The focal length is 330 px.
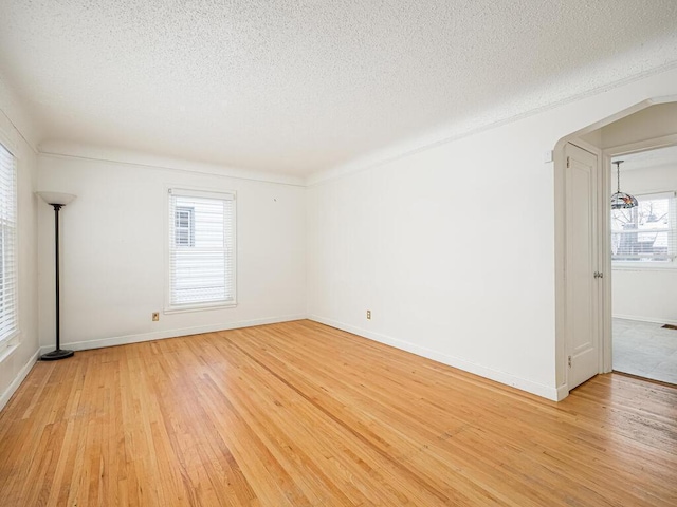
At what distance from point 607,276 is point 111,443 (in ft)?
14.4

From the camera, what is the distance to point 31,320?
356 cm

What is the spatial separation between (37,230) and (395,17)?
443 centimetres

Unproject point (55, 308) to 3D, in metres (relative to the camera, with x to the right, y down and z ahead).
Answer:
(-3.37, 0.66, 3.98)

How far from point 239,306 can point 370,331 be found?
2160mm

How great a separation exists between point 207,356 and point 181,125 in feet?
8.46

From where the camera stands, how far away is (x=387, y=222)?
4.35 metres

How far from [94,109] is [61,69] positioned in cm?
74

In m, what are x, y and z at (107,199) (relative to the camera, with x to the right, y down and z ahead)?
(-3.00, -0.71, 4.34)

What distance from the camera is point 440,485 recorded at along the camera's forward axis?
5.64 ft

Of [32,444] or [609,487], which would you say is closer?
[609,487]

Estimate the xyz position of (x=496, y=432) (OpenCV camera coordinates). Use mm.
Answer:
(1048, 1188, 2217)

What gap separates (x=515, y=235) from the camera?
2975mm

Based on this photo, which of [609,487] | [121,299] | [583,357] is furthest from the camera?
[121,299]

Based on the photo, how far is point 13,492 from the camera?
1663 mm

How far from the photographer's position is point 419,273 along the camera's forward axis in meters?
3.90

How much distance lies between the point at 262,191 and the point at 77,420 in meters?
3.92

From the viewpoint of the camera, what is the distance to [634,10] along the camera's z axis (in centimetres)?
184

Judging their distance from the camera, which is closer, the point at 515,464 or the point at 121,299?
the point at 515,464

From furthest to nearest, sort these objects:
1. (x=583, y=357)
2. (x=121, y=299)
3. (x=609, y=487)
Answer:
(x=121, y=299), (x=583, y=357), (x=609, y=487)

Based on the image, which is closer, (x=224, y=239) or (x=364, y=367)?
(x=364, y=367)

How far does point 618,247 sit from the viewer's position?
6180 mm

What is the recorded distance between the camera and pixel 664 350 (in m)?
3.99
